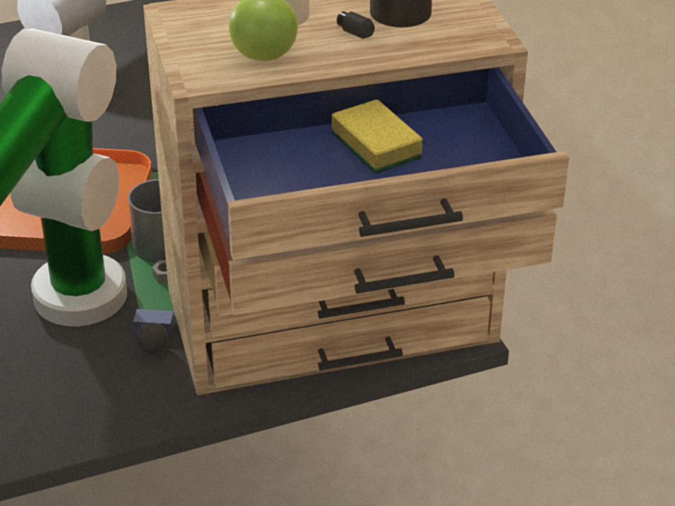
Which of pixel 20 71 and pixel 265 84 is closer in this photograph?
pixel 265 84

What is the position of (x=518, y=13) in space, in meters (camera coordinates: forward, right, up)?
(4.022, 0.504, 0.669)

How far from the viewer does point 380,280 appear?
1580mm

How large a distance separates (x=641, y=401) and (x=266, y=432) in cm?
73.0

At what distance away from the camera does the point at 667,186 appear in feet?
11.055

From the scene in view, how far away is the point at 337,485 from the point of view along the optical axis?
262.9 cm

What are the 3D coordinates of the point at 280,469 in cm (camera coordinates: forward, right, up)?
(266.0, -10.5, -39.8)

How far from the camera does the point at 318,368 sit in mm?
1871

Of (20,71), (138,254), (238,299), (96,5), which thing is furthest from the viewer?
(96,5)

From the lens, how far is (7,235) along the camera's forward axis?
213.0 centimetres

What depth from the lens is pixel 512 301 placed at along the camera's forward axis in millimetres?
3040

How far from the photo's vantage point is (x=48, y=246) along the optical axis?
6.447 ft

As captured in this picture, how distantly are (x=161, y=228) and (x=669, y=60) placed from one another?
2128 mm

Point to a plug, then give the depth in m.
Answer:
(356, 24), 1.712 m

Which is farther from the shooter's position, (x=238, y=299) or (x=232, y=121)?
(x=232, y=121)

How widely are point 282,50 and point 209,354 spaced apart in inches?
18.33

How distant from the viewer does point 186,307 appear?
6.075ft

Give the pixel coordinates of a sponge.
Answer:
[377, 136]

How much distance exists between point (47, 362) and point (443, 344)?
1.753ft
